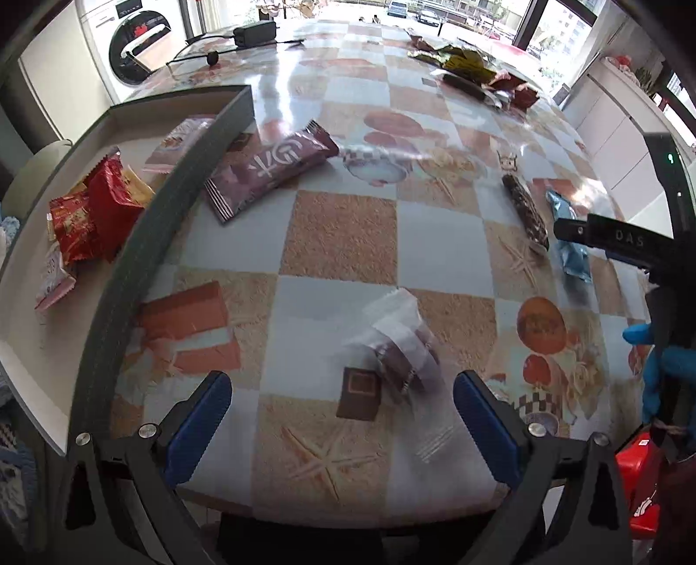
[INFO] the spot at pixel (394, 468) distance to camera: 11cm
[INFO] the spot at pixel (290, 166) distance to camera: 16cm
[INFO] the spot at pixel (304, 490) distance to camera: 10cm
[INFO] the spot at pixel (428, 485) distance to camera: 10cm
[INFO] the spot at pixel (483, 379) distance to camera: 13cm
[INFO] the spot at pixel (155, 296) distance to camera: 13cm
